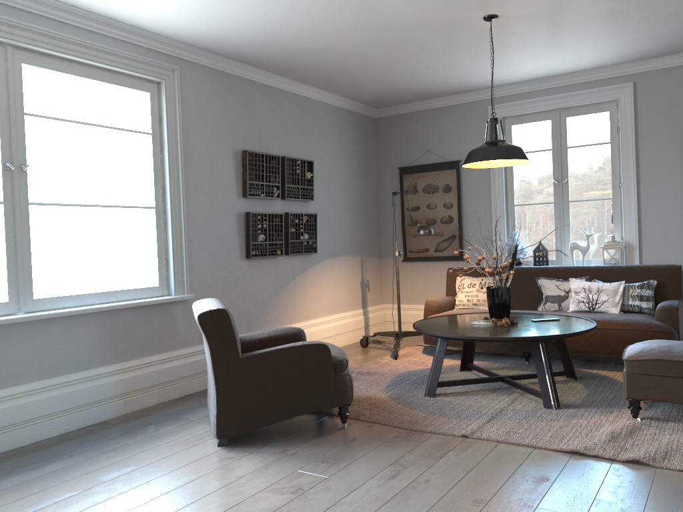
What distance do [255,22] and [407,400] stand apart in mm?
2897

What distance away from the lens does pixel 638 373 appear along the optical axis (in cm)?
342

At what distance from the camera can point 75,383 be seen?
151 inches

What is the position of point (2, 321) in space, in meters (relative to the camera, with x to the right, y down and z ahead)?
(-1.96, 0.40, 3.42)

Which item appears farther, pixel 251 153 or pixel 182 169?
pixel 251 153

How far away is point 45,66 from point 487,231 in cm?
458

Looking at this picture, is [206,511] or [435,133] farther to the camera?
[435,133]

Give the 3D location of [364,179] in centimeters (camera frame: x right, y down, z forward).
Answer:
(27, -87, 702)

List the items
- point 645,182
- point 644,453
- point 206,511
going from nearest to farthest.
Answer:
1. point 206,511
2. point 644,453
3. point 645,182

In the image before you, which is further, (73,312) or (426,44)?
(426,44)

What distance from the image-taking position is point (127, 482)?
9.53ft

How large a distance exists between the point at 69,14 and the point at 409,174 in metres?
4.11

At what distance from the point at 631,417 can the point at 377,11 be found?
122 inches

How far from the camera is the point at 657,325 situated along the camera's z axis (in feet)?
14.9

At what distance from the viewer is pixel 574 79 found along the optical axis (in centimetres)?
598

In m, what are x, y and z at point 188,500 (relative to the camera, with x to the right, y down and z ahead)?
(-0.69, 1.12, 2.67)

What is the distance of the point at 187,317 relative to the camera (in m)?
4.68

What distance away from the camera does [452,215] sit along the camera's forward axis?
6.74 metres

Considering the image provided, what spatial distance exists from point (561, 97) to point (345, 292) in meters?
3.05

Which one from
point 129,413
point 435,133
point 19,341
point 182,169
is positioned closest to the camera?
point 19,341

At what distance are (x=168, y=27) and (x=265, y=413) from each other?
2814 millimetres

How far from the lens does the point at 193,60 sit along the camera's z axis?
4790 millimetres

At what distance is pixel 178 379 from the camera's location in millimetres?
4535
